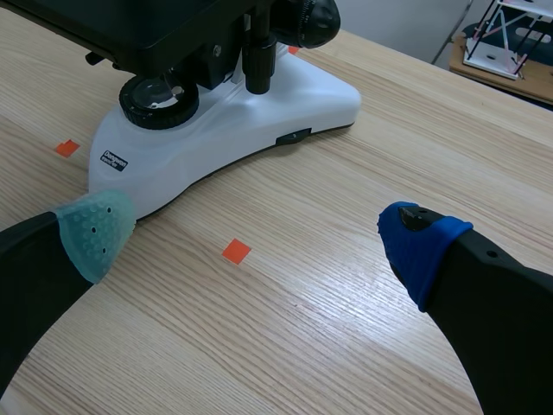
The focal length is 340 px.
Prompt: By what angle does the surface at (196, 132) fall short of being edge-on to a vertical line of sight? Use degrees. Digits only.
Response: 44

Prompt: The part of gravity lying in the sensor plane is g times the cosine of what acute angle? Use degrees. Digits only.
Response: 59

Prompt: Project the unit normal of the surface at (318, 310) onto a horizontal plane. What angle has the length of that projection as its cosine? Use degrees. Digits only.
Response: 90

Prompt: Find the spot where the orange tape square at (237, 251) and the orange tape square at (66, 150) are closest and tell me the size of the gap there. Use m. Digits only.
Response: 0.196

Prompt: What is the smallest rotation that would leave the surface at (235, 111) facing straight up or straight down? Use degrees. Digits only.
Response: 28

